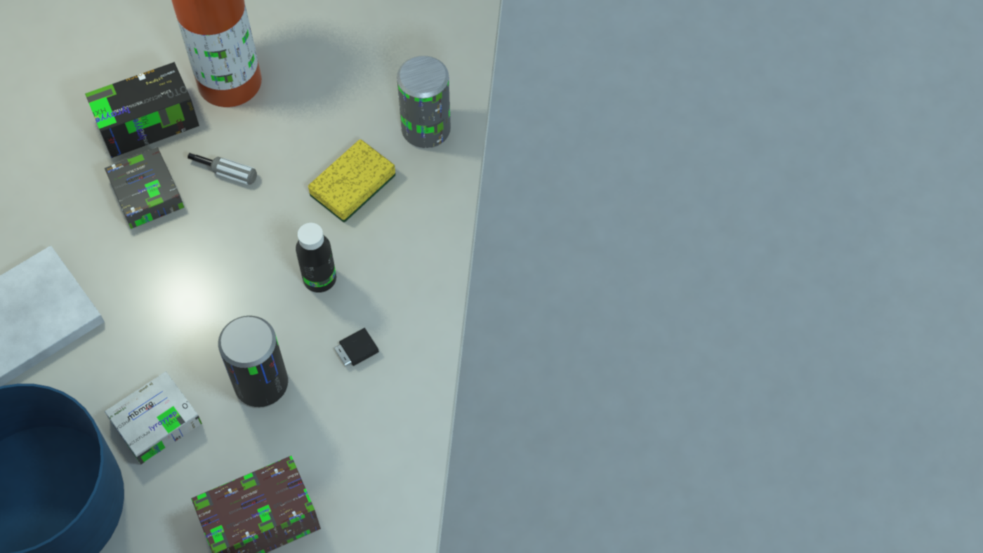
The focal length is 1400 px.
Tell me which of the screwdriver at (227,168) and the can at (253,361) sits nearer to the lens. Return JSON.
Answer:
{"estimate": "can"}
Checking: how far is the box at (257,511) from my camera right now (centimetres)? Return JSON.
Answer:
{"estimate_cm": 155}
quick q: the surface at (33,267) farther from cam than the surface at (597,316)? Return JSON.
Answer:
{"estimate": false}
Which one is closer up, the surface at (110,505) or the surface at (491,143)? Return JSON.
Answer:
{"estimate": "surface at (110,505)"}
how far away is the surface at (467,157) from the camera in this shot
(in centimetres) Return JSON.
Answer:
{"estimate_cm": 186}
